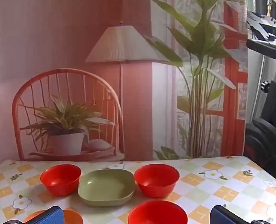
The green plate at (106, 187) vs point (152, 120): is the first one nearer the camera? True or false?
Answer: True
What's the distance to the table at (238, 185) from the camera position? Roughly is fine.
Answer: 58 cm
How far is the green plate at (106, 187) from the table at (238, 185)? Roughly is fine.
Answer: 38 cm
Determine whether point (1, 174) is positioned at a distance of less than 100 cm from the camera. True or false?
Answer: True
